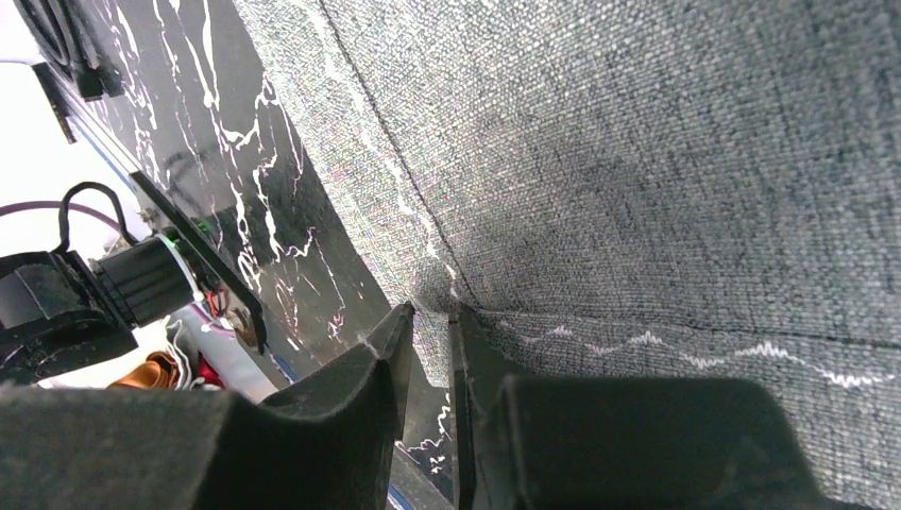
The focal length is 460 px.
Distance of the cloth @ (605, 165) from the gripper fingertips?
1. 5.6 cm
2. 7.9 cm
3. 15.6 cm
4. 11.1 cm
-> 2.
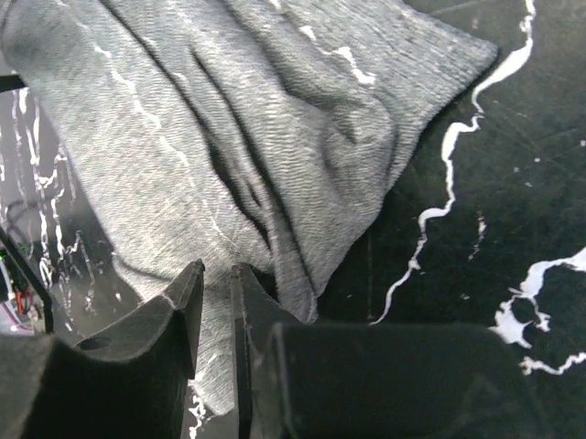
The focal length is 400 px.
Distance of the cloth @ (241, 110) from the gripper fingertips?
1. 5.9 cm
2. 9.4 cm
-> 1.
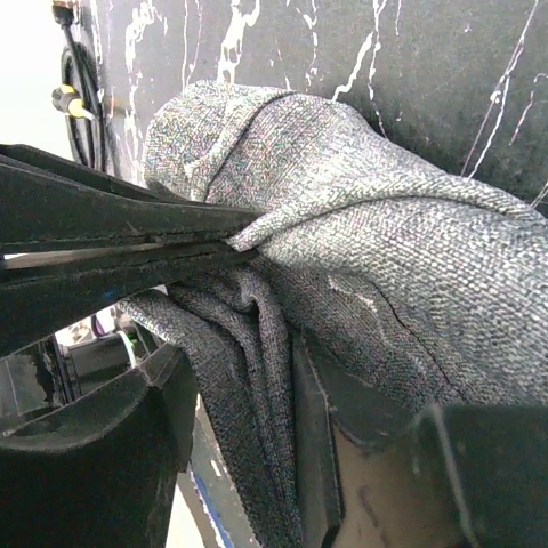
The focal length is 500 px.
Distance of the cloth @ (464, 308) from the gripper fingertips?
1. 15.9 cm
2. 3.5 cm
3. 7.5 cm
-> 3.
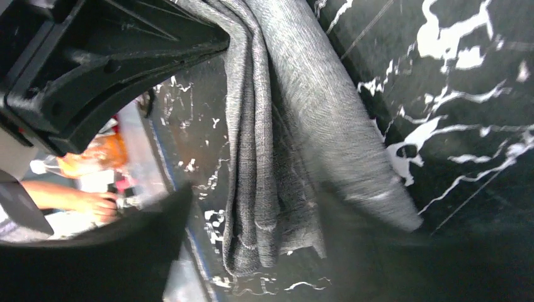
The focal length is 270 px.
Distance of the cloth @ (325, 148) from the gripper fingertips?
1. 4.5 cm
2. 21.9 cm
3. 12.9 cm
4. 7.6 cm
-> 1.
